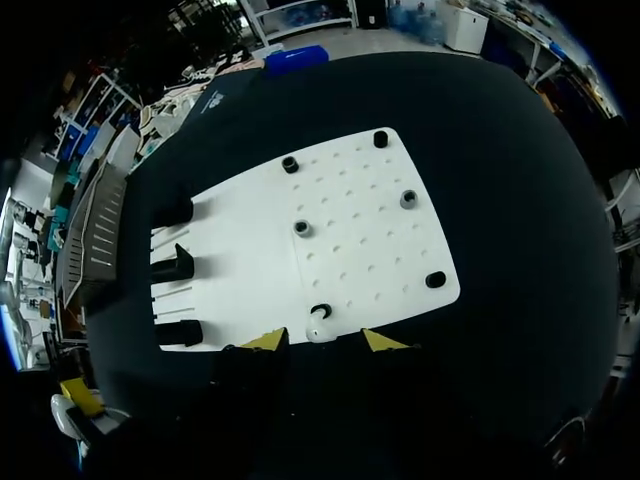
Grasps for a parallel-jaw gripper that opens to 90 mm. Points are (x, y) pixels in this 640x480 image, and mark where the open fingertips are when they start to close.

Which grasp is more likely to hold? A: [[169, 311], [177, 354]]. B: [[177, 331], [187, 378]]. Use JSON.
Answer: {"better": "A", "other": "finger_hits_object"}

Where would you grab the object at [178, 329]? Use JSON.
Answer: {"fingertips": [[181, 310], [189, 354]]}

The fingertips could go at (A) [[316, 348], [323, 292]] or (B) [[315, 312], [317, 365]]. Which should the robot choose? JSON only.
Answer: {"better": "A", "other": "finger_hits_object"}

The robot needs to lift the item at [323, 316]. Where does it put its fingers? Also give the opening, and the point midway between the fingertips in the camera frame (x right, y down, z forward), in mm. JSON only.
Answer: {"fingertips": [[295, 318], [347, 323]], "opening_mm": 37, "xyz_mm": [-2, 49, 140]}

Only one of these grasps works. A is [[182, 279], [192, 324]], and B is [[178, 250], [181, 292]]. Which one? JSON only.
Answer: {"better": "B", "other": "finger_hits_object"}

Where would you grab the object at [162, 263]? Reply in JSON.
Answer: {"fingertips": [[163, 294], [198, 238]]}

